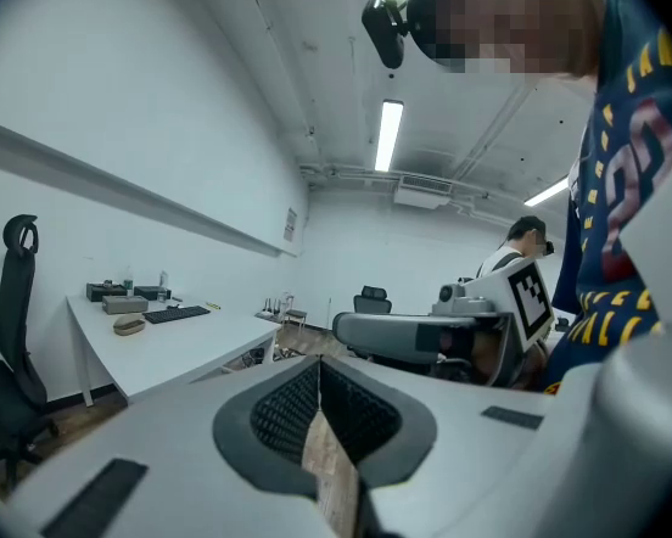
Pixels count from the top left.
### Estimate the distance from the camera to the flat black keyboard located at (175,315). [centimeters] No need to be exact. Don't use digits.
Eighty centimetres

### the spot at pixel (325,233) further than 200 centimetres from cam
Yes

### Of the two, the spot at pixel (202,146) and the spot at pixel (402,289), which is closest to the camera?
The spot at pixel (202,146)

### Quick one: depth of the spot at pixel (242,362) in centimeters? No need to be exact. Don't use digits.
One hundred seventy-one centimetres

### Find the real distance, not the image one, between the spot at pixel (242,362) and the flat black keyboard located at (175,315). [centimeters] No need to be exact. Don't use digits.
One hundred eighteen centimetres

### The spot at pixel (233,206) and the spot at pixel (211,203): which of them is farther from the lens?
The spot at pixel (233,206)

